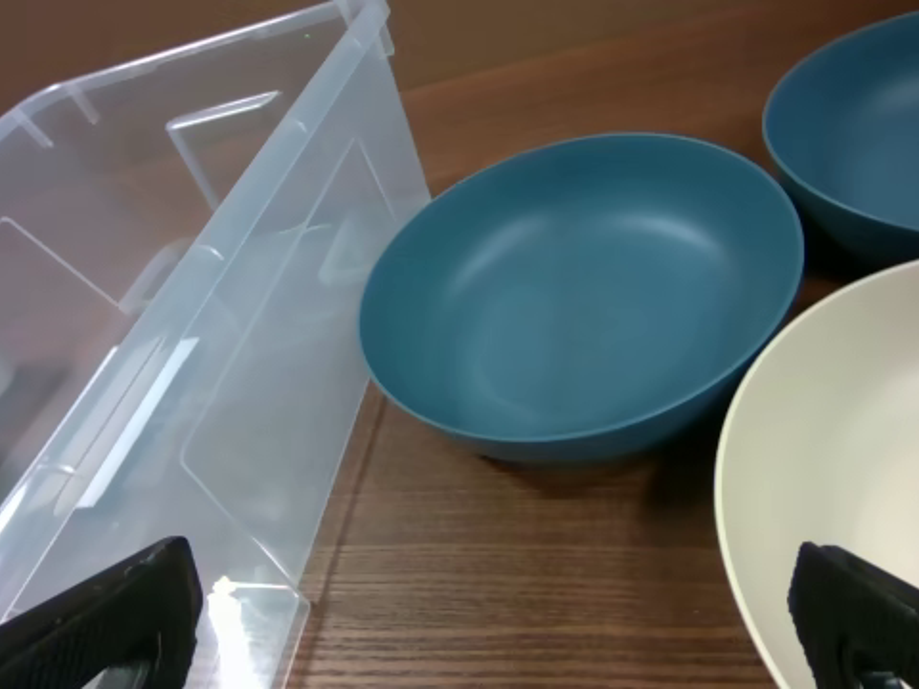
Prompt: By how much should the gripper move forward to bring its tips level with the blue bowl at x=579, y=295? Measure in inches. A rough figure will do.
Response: 10

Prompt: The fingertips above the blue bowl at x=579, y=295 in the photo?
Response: no

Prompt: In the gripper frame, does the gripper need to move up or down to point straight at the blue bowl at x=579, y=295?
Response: down

